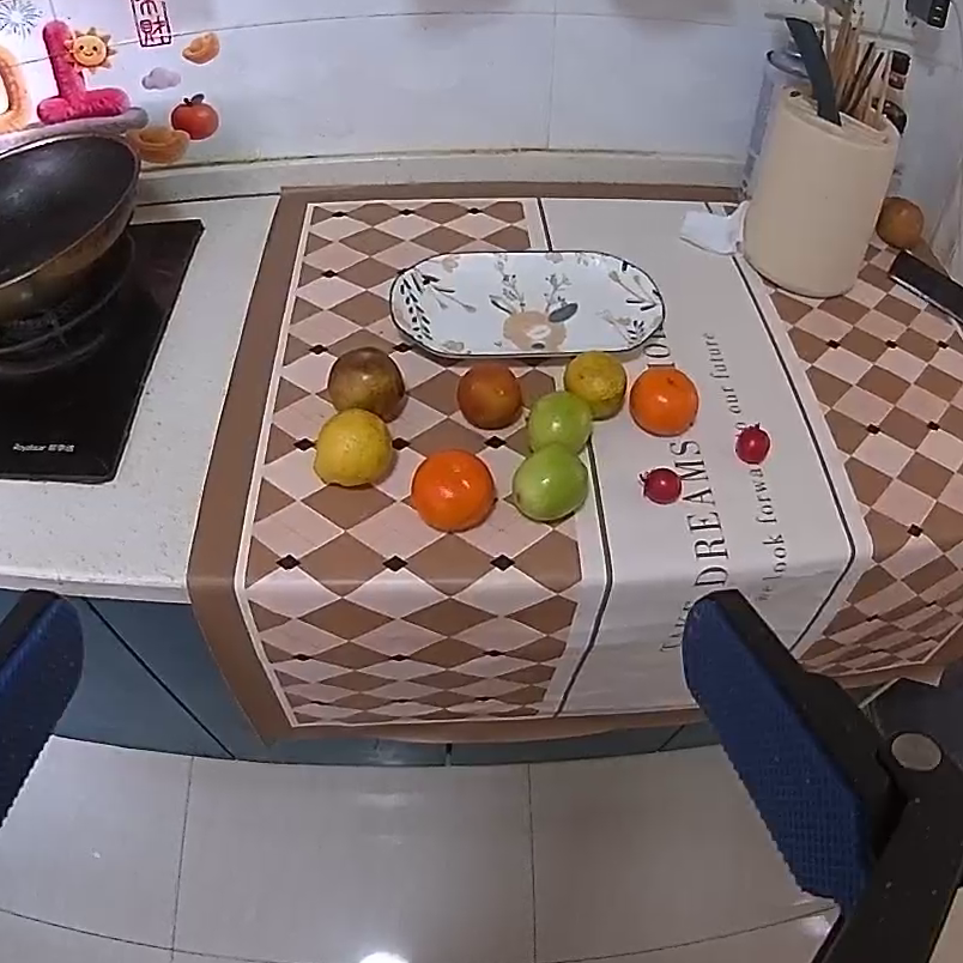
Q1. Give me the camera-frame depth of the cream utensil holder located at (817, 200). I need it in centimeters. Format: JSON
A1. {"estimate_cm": 65.3}

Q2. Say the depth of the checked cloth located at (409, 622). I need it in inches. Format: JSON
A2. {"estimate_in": 22.0}

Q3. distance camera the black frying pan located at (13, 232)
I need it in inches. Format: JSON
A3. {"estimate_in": 30.8}

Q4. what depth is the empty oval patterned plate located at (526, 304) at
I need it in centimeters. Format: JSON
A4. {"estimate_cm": 73.7}

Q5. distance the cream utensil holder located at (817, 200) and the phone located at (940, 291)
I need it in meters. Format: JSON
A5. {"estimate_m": 0.262}

